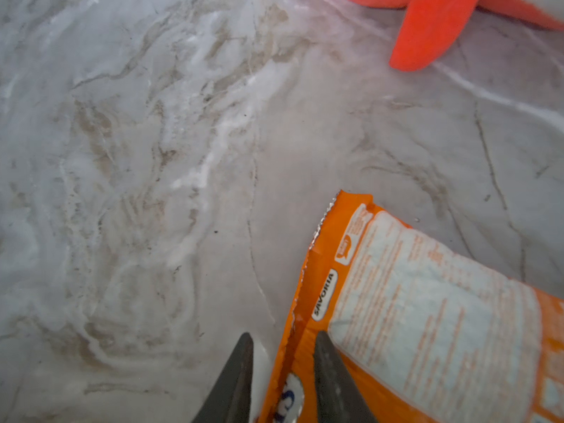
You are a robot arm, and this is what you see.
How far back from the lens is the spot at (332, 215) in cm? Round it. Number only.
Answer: 11
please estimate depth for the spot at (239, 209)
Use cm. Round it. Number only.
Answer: 14
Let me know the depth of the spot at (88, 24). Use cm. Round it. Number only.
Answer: 20
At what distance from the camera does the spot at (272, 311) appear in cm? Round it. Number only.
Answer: 13
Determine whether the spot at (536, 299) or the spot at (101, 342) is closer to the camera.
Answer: spot at (536, 299)
